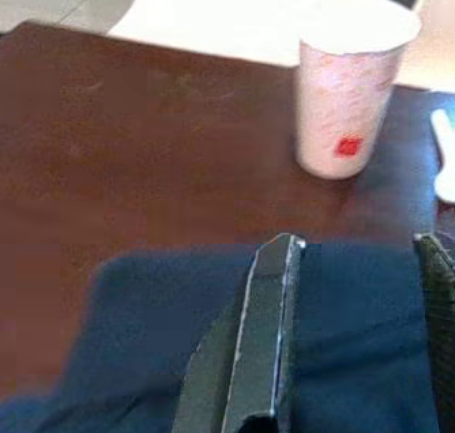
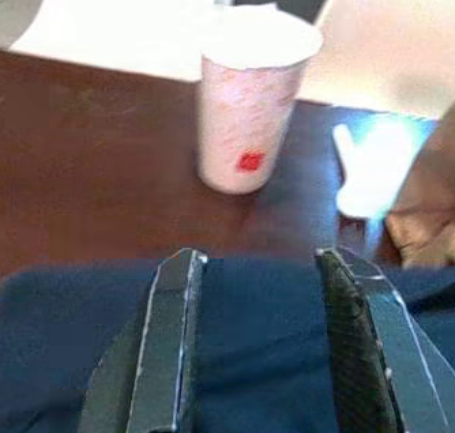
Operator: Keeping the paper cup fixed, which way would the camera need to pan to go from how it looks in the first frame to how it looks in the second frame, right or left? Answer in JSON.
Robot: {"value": "right"}
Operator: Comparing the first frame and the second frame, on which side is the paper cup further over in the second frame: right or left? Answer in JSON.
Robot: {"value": "left"}
